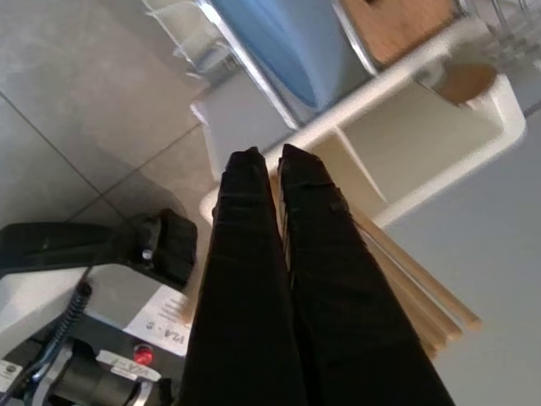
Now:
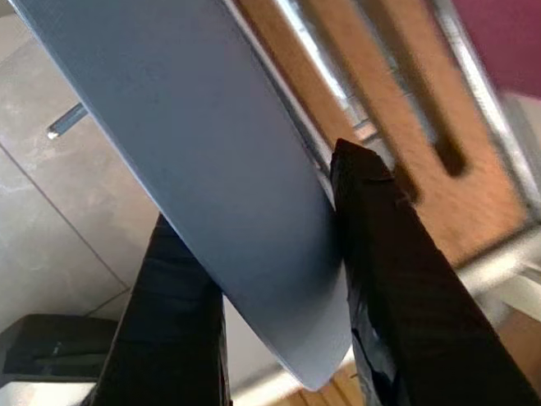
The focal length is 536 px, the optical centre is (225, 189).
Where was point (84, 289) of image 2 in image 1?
[60, 198]
